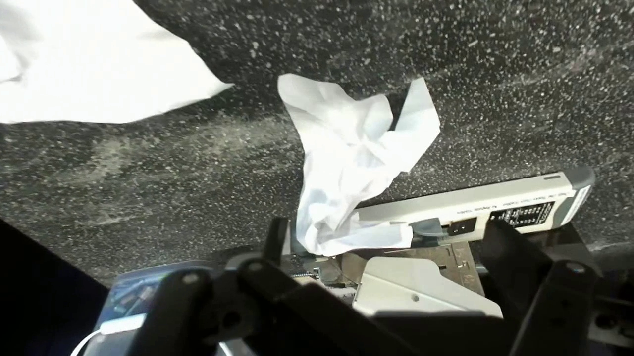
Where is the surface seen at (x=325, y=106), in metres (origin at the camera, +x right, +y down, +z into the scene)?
(0.005, -0.052, 0.255)

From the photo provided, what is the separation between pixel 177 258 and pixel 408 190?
284mm

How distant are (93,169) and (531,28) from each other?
1.176 feet

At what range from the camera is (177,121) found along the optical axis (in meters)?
0.283

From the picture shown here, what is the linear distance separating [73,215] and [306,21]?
0.303m

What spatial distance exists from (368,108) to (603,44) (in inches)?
6.78

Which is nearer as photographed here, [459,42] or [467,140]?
[459,42]

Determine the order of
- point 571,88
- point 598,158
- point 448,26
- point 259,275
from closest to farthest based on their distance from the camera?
1. point 259,275
2. point 448,26
3. point 571,88
4. point 598,158

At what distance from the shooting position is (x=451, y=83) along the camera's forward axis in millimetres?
274

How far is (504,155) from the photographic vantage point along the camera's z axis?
13.38 inches

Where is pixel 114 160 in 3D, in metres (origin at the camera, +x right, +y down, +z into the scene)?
(-0.174, -0.017, 0.309)

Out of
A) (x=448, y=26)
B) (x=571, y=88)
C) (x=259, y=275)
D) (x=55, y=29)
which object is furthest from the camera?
(x=571, y=88)

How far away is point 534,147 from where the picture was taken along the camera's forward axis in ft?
1.093

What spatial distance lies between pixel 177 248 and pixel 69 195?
0.125m

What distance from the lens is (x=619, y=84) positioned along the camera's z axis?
0.936ft

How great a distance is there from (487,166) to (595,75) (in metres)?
0.110

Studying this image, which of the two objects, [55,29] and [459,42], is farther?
[459,42]

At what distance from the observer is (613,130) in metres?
0.324

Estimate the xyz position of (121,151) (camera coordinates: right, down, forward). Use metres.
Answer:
(-0.164, -0.024, 0.302)

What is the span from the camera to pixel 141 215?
36.8cm

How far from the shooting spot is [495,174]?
0.359 m

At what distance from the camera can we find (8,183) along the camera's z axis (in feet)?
1.054

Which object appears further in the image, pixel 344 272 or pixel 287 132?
pixel 344 272
